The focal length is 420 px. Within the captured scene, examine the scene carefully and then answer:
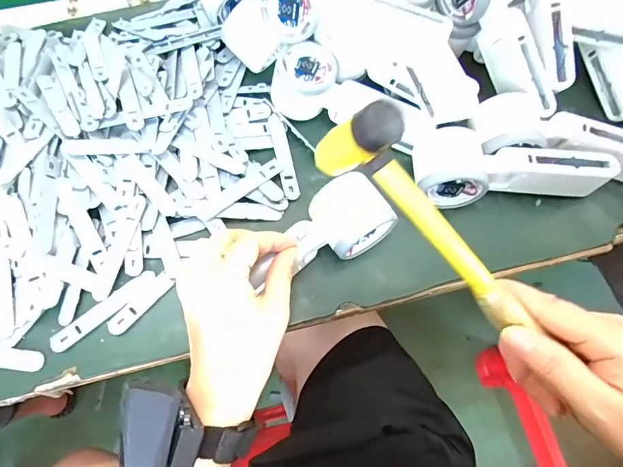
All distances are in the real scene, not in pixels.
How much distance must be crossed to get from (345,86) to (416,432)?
35.5 cm

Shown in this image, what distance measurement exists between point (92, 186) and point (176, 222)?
0.262ft

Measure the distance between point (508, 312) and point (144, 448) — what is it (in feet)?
0.715

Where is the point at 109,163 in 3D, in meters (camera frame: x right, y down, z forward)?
(-0.183, -0.064, 0.362)

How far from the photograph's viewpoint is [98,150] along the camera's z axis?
36.0 cm

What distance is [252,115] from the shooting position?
0.424 meters

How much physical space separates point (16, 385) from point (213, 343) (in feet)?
0.605

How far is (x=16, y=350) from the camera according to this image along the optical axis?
0.317m

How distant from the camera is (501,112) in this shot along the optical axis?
0.402 meters

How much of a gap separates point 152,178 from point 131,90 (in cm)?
9.0

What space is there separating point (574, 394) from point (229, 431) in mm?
193

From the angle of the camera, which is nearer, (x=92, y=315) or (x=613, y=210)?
(x=92, y=315)

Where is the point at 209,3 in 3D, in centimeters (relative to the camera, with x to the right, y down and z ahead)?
(-11.3, -25.4, 45.1)

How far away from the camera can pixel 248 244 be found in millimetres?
292

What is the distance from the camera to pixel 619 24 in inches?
18.75

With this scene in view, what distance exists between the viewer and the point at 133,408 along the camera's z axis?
219mm

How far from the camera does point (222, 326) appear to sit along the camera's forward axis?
26.4 cm

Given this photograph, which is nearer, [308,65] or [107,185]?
[107,185]

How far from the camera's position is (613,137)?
0.403 m

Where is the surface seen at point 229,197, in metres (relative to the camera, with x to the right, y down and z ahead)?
(-0.076, -0.034, 0.377)

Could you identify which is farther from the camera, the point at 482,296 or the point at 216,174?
the point at 216,174

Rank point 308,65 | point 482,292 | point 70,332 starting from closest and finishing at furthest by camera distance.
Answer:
point 482,292, point 70,332, point 308,65

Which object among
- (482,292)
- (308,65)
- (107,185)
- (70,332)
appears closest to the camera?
(482,292)
